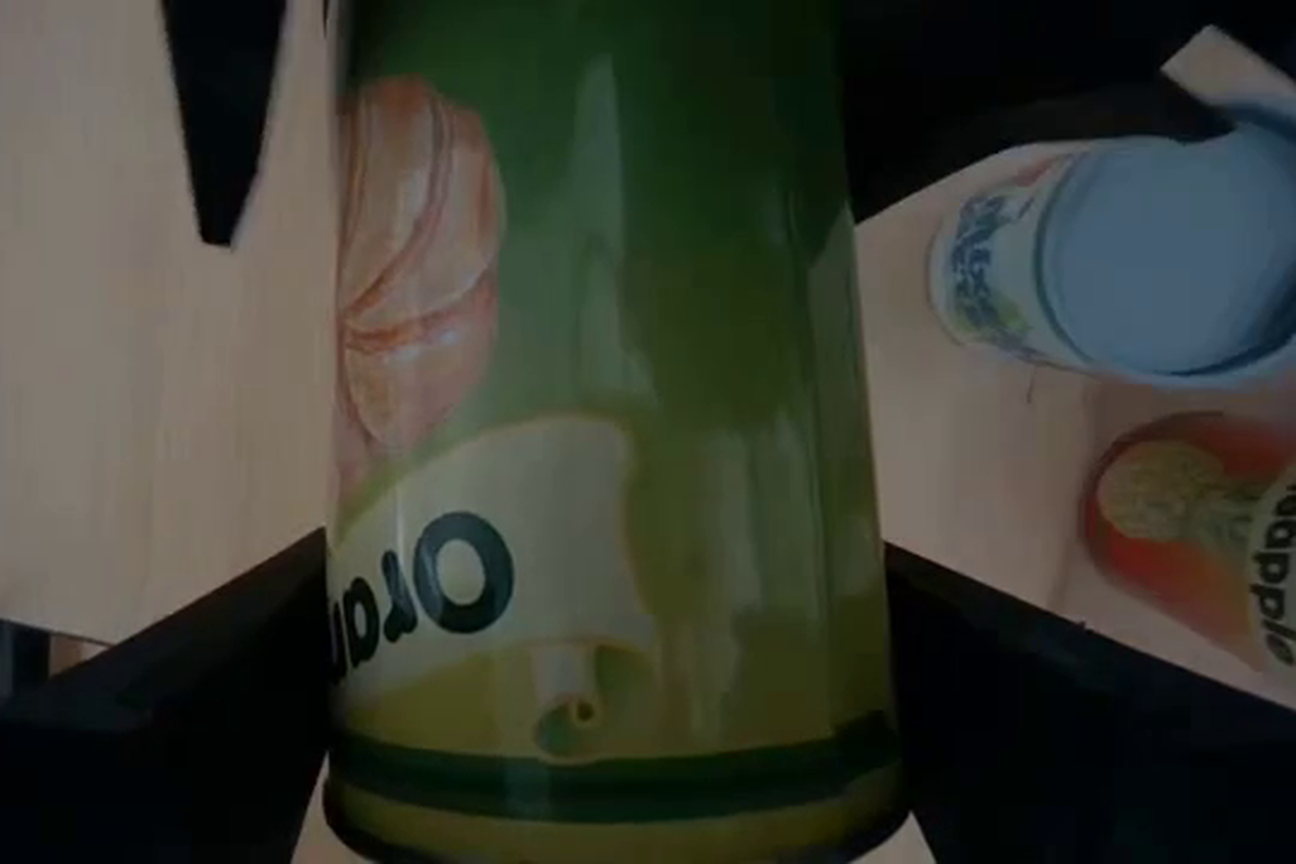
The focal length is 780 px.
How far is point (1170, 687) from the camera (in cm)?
6.4
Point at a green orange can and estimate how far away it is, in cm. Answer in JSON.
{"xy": [596, 433], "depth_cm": 6.5}
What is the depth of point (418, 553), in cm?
6.9
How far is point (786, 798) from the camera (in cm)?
6.4
